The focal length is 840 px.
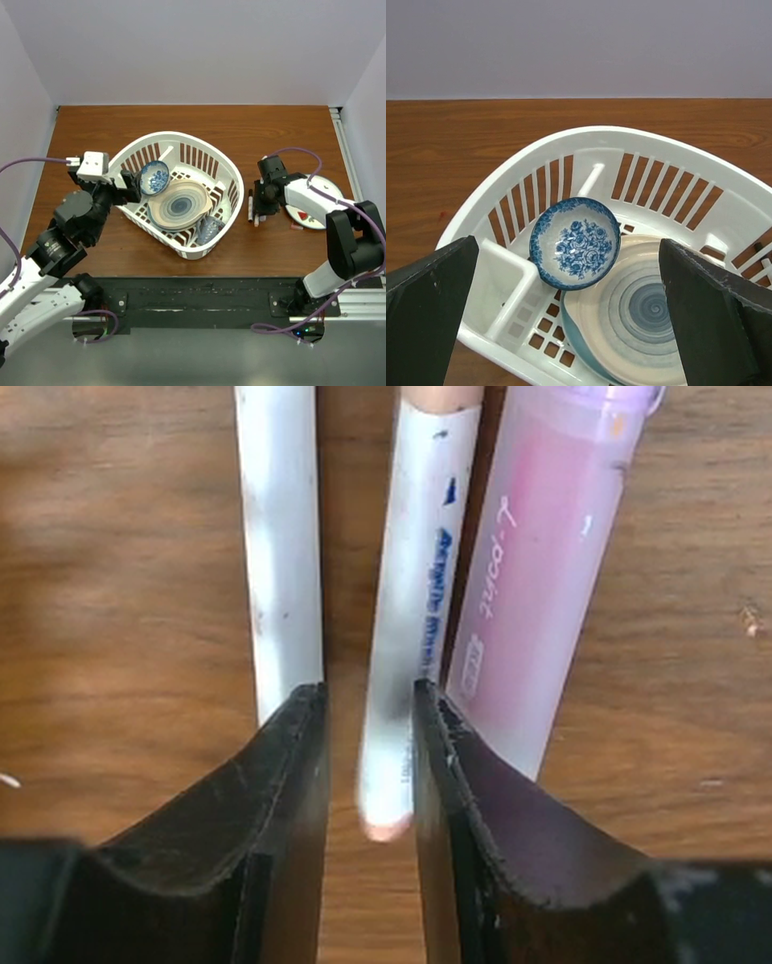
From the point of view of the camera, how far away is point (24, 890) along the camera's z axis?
34 millimetres

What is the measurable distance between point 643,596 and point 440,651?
0.122ft

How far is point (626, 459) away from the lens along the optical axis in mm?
116

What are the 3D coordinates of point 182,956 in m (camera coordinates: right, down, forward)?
(-0.012, 0.016, 0.049)

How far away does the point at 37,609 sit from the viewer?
6.61 inches

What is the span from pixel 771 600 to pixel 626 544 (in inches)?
1.09

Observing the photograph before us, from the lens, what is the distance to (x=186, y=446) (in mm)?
143

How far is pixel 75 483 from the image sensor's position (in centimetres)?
15.0

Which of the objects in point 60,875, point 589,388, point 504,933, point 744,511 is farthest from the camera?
point 744,511

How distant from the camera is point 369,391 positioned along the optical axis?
0.436ft

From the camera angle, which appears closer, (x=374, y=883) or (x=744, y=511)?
(x=744, y=511)

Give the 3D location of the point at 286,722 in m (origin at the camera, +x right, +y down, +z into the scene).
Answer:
(-0.014, 0.007, 0.124)

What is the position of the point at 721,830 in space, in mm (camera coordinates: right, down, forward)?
(70, 32, 179)

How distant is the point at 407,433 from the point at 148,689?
0.083 m

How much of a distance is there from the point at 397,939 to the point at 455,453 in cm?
13.1

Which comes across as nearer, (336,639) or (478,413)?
(478,413)

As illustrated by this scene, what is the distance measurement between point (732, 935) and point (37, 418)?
14.4cm

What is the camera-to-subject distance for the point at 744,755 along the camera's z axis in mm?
166

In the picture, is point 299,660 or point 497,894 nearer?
point 497,894

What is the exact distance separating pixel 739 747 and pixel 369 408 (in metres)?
0.097

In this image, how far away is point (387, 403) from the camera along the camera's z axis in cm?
13.4

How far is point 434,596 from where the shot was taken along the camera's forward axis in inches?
5.61

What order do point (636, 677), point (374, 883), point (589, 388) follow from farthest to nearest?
1. point (374, 883)
2. point (636, 677)
3. point (589, 388)
